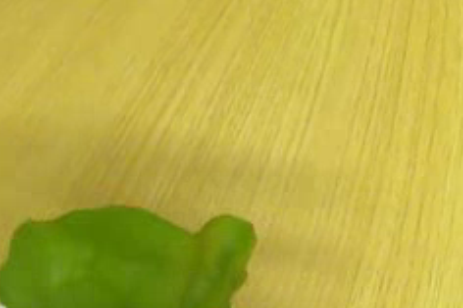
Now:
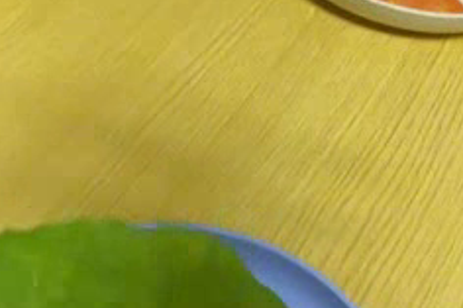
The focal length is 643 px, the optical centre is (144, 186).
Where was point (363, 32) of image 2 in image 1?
out of view
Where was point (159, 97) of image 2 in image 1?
out of view
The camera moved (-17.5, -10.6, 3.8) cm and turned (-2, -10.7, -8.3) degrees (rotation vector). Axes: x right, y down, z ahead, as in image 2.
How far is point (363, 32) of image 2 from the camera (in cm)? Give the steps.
In image 1: out of view, so can't triangulate
Estimated depth ≈ 39.2 cm
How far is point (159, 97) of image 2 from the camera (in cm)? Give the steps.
In image 1: out of view, so can't triangulate
Estimated depth ≈ 37.6 cm
